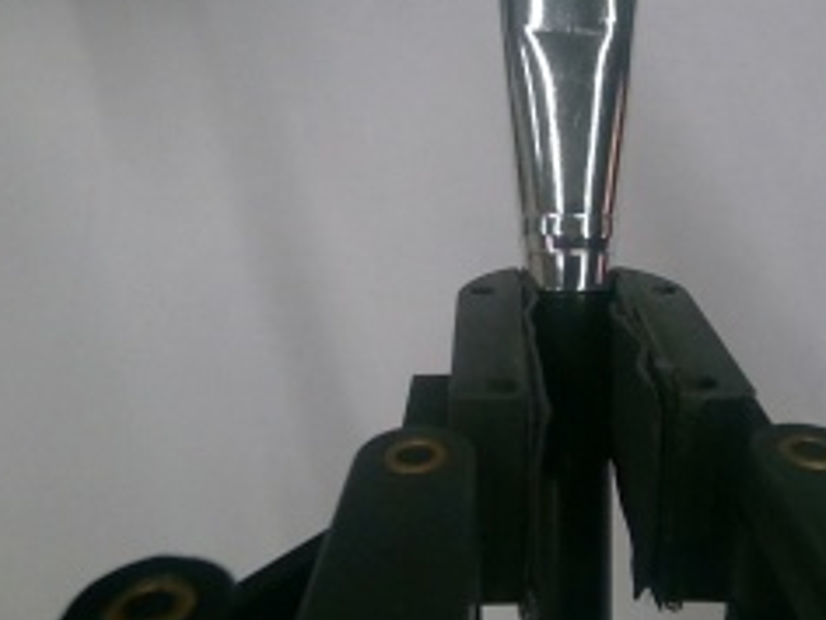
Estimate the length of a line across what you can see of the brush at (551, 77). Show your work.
Real span ≈ 1.3 cm
Endpoints: (509, 77), (628, 77)
Apparent span = 628 - 509 = 119 px
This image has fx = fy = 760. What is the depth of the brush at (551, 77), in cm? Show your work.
Depth = focal length × real span / apparent span = 760 × 1.3 / 119 = 8.3 cm
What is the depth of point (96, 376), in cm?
20.6
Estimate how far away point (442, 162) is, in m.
0.232
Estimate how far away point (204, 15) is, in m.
0.249
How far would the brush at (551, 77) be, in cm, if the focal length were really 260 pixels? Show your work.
Depth = focal length × real span / apparent span = 260 × 1.3 / 119 = 2.8 cm
